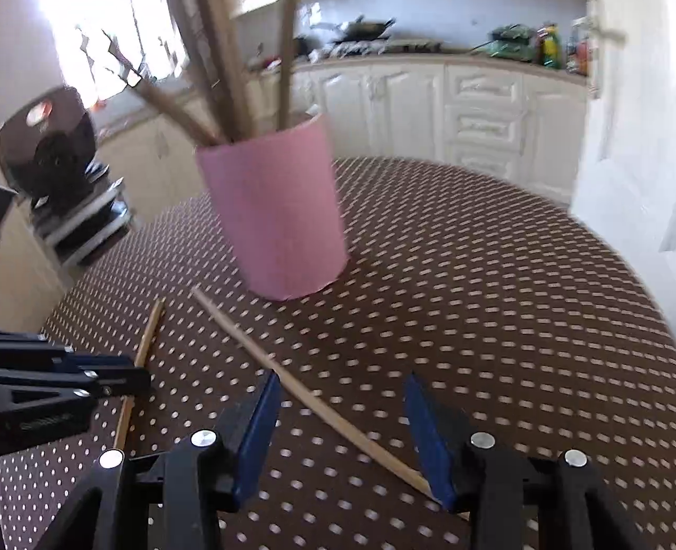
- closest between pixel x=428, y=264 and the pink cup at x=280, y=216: pink cup at x=280, y=216
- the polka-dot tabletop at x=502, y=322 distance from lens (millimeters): 184
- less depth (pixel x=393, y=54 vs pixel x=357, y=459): pixel x=357, y=459
